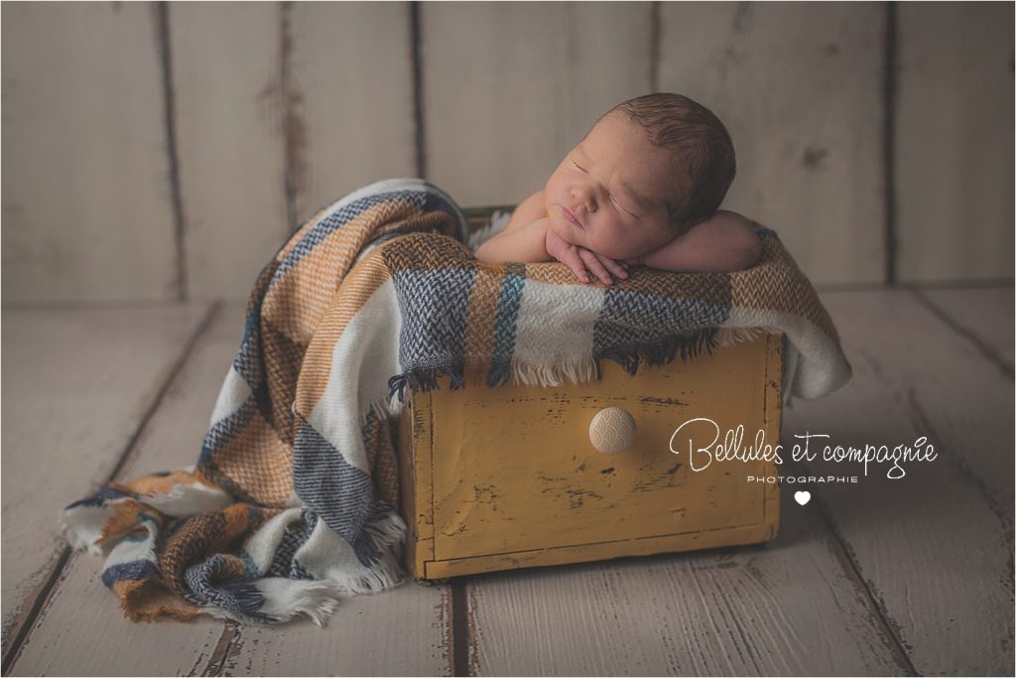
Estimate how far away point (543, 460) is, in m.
1.138
